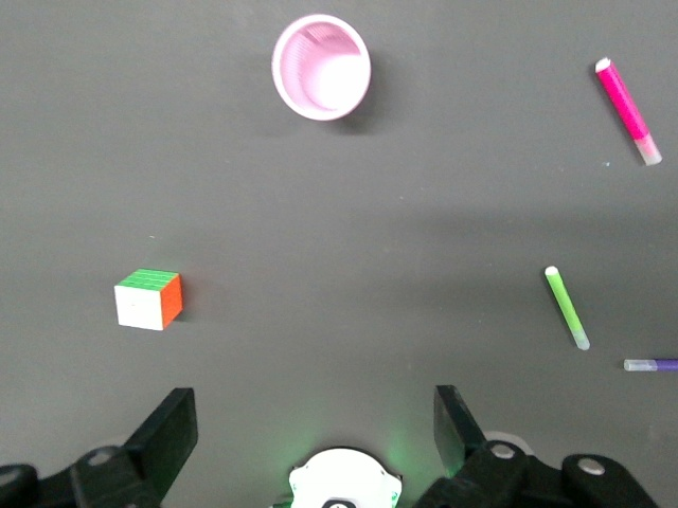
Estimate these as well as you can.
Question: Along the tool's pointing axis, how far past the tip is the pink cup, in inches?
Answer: 12.5

